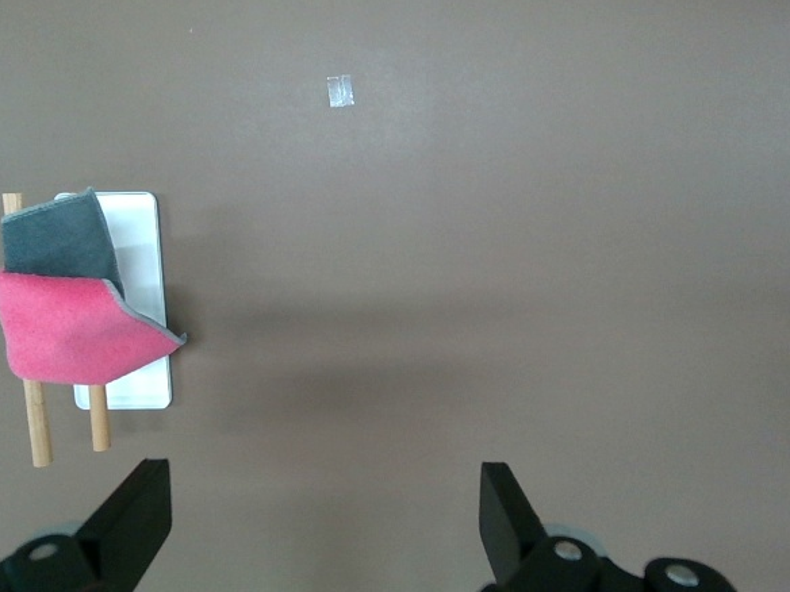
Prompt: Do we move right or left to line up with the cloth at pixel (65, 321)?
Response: Left.

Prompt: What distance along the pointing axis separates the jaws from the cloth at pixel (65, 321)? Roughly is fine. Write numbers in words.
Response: Twenty-seven centimetres.

